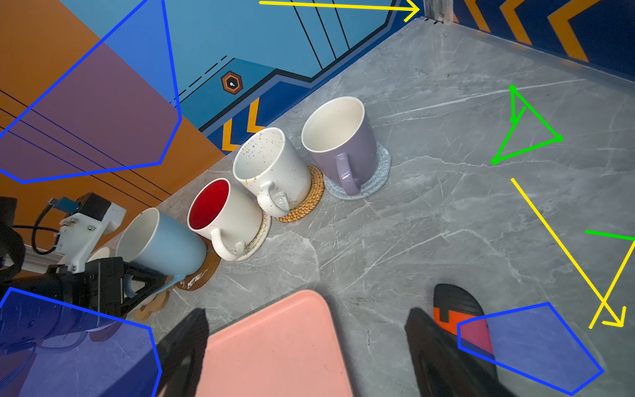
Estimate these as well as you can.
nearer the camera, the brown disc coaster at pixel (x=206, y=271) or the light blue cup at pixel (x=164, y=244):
the light blue cup
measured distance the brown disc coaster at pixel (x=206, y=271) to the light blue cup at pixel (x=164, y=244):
3.3 in
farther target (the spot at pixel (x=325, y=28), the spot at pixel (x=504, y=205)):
the spot at pixel (x=325, y=28)
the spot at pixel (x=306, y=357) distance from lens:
9.5 in
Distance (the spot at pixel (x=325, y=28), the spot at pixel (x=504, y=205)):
17.7 in
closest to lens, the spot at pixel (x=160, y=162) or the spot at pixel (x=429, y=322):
the spot at pixel (x=429, y=322)
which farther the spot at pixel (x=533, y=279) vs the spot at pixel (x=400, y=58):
the spot at pixel (x=400, y=58)
